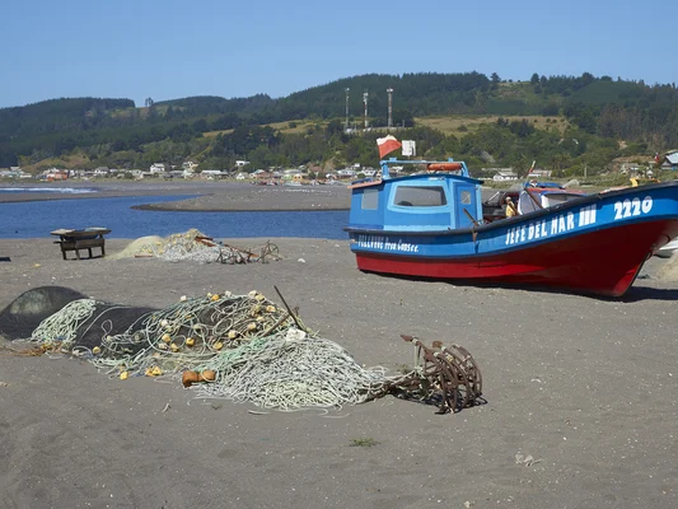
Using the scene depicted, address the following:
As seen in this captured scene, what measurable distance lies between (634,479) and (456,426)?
1654 millimetres

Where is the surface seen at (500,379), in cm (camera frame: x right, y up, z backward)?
(162, -126, -884)

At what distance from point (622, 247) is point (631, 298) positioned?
1.19 m

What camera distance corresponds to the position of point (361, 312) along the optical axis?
504 inches

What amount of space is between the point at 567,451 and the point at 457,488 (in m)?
1.15

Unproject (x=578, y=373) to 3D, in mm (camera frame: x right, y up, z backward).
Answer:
(2469, -1228, -9084)

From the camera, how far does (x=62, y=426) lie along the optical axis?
7753 millimetres

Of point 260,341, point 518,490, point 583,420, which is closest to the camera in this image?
point 518,490

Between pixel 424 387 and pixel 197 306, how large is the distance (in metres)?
3.47

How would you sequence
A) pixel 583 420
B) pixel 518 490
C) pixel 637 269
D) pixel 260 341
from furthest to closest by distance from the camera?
pixel 637 269
pixel 260 341
pixel 583 420
pixel 518 490

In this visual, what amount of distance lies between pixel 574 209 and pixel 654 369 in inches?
189

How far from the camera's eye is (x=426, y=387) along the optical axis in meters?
7.94

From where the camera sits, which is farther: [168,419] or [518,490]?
[168,419]

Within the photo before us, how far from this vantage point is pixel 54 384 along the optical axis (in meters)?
9.18

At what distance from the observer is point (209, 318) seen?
33.0ft

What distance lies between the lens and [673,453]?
21.7ft

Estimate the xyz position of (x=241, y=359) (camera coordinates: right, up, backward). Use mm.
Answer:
(-993, -1064, -8968)

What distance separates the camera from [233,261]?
19753 millimetres

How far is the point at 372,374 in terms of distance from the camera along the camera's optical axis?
8.64 m

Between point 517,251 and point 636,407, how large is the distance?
6.89m

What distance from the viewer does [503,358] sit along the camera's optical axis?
978 cm

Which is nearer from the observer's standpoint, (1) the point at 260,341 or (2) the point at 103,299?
(1) the point at 260,341

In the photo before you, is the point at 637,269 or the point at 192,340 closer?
the point at 192,340
